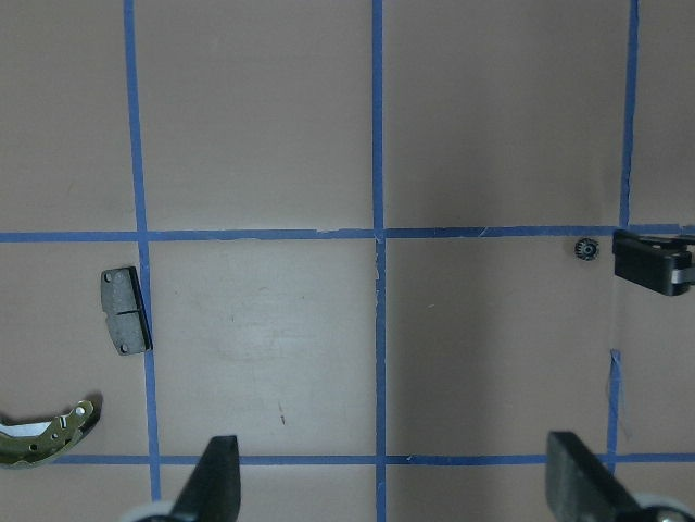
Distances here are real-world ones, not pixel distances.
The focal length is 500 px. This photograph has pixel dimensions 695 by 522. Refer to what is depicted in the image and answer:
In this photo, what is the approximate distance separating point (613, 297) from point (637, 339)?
5.2 centimetres

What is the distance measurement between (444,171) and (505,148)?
6.3 centimetres

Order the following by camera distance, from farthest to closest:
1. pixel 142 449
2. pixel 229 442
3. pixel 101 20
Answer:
pixel 142 449, pixel 101 20, pixel 229 442

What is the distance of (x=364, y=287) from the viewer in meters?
0.511

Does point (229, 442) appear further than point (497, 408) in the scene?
No

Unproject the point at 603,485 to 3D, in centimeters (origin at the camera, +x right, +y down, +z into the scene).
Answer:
(5.8, 5.1, 11.5)

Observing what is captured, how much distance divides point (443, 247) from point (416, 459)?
22.5 cm

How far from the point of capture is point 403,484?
0.535 meters

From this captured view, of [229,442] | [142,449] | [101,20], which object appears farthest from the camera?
[142,449]

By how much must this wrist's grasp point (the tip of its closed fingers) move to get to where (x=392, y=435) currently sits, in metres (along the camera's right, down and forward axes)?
(0.032, 0.123, 0.368)

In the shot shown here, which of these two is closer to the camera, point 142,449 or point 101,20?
point 101,20

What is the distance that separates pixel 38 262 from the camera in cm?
51.5

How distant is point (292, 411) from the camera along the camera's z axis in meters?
0.528

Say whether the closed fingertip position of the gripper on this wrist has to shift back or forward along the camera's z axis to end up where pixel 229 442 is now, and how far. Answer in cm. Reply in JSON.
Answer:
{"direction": "back", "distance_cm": 1.9}

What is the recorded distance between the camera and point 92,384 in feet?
1.734

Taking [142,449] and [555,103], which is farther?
[142,449]

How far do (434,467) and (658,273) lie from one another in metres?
0.303

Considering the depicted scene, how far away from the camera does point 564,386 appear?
52.0 centimetres

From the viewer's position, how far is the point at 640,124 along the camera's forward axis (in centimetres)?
48.7

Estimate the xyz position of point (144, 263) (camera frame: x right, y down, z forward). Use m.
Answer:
(-0.209, 0.001, 0.513)

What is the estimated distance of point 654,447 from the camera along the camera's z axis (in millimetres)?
526

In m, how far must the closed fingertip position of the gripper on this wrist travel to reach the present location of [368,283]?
0.352

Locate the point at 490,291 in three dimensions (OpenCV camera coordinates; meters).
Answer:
(0.142, 0.029, 0.510)

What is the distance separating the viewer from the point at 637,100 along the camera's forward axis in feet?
1.591

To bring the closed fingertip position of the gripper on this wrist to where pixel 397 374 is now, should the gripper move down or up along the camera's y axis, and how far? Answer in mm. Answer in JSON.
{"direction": "down", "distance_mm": 58}

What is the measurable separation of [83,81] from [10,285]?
0.727ft

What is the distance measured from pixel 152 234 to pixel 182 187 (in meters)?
0.057
